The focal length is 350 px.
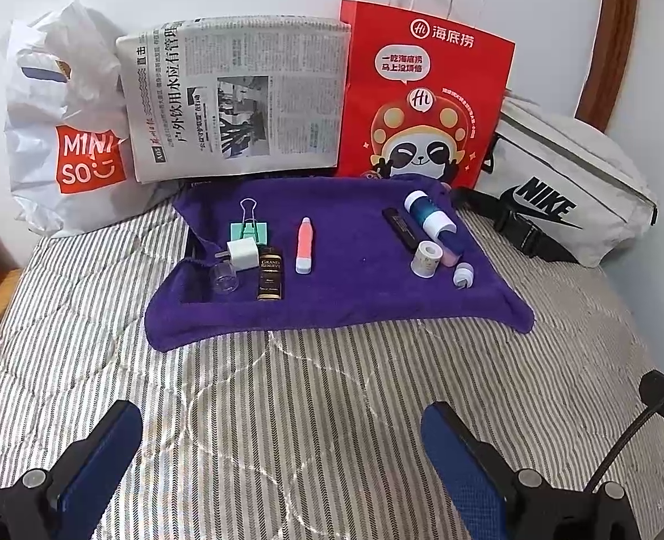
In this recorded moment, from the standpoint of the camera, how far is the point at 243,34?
1.064 ft

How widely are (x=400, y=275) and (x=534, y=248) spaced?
235 mm

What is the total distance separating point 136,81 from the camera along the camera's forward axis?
0.997 ft

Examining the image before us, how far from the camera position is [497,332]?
348 mm

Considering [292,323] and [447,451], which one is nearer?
[447,451]

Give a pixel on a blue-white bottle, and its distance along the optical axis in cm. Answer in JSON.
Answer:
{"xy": [426, 211], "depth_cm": 43.2}

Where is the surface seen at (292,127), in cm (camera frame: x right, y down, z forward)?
(-4.5, -18.2, 41.5)

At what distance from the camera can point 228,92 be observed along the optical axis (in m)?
0.36

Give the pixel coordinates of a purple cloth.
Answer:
[344, 287]

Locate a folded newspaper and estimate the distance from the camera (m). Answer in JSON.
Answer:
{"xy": [236, 94], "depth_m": 0.369}

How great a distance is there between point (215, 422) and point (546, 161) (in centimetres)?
53.9

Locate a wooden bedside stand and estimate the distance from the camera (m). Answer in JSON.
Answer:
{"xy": [3, 297], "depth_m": 0.473}

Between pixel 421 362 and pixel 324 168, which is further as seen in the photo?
pixel 324 168

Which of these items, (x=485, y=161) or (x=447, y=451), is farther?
(x=485, y=161)

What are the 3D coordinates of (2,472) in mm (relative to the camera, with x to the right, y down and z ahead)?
(-283, 172, 160)

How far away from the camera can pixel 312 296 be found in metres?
0.35

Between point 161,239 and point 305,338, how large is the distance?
0.740ft

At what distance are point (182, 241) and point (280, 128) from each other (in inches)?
7.34

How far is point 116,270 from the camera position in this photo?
0.35 m

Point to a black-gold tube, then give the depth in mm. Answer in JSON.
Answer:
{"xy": [270, 281], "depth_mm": 341}

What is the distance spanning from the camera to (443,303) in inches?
13.05

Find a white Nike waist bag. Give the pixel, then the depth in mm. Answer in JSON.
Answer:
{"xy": [566, 185], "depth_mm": 428}

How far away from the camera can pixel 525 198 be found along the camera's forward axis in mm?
478
